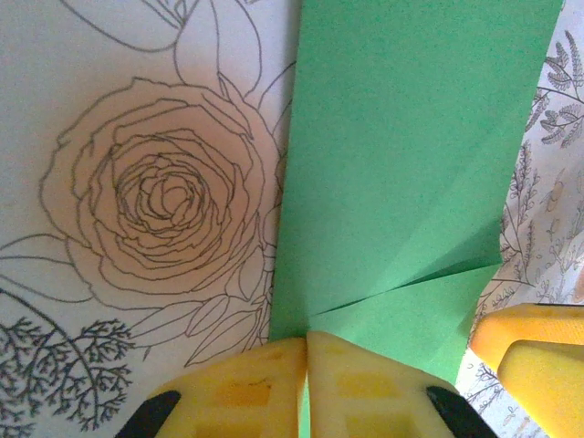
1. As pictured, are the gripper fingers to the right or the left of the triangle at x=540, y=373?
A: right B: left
B: left
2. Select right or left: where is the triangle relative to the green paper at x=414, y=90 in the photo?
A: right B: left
A: right
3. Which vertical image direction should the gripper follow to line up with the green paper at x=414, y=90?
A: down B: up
B: up
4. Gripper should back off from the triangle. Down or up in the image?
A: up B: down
A: up
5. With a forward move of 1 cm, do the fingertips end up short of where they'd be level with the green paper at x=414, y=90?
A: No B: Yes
B: Yes
